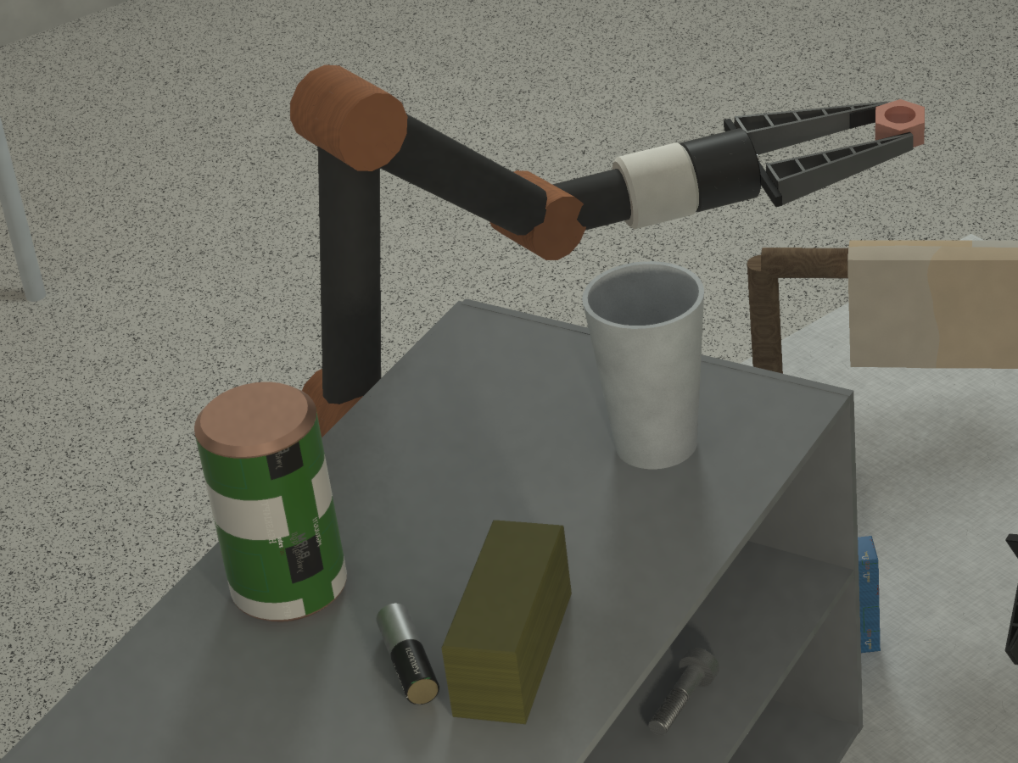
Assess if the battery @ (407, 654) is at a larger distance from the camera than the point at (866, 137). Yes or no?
No.
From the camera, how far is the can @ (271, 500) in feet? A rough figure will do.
Around 4ft.
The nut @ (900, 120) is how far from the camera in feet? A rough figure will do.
Around 6ft.
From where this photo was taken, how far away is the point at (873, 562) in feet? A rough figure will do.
Around 5ft.
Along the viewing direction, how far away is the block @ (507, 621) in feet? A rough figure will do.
Around 4ft.
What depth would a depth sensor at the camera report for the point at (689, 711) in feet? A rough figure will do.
Around 5ft.
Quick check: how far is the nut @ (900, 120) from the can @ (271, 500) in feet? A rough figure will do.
Around 3ft.
